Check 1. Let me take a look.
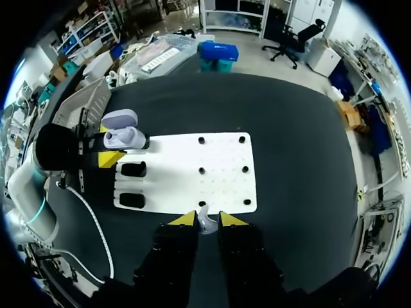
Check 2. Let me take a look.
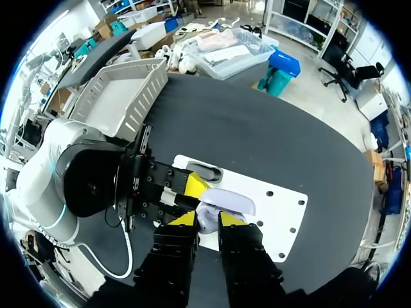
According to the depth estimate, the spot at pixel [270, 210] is 0.232 m from the camera.
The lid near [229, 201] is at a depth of 0.100 m.
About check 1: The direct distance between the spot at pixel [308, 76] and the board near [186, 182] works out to 2.454 m.
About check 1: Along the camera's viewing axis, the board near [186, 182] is 0.247 m out.
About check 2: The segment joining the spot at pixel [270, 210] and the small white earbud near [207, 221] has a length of 0.185 m.
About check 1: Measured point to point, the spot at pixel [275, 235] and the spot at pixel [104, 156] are 0.318 m apart.
